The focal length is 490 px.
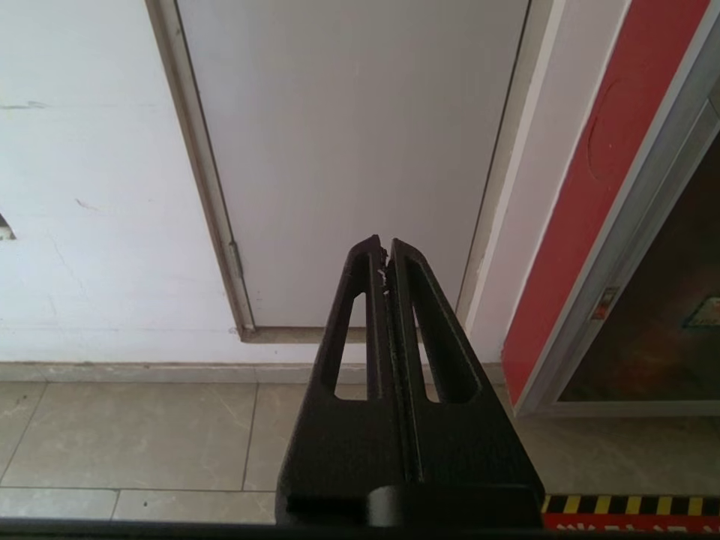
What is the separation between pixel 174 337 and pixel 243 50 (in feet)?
2.472

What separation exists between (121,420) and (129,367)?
13.8 cm

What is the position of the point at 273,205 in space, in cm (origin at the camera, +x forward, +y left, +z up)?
(94.8, 16.7, 12.6)

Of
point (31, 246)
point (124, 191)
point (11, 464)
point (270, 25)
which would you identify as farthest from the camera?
point (11, 464)

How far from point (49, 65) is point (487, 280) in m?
0.878

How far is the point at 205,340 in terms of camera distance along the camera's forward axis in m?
1.227

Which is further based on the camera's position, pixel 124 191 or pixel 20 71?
pixel 124 191

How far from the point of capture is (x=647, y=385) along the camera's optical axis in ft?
3.434

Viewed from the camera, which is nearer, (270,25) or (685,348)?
(270,25)

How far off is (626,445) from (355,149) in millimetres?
1000

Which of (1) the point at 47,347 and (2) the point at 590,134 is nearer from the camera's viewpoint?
(2) the point at 590,134

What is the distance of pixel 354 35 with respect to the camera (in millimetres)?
723

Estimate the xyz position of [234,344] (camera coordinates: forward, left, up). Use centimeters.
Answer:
(123.7, 31.9, -18.9)

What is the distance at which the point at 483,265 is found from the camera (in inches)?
41.36

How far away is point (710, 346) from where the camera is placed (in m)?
0.941

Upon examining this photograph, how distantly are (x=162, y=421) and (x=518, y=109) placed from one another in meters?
1.121

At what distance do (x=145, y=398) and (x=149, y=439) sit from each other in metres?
0.124

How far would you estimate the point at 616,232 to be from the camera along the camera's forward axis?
0.720m

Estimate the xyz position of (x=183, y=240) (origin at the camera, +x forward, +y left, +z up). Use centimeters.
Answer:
(97.6, 35.5, 6.1)

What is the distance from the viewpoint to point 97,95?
75.5 cm

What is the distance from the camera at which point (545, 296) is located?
94.8 centimetres

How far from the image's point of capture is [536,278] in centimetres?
99.9

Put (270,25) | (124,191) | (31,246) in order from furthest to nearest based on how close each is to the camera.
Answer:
(31,246)
(124,191)
(270,25)
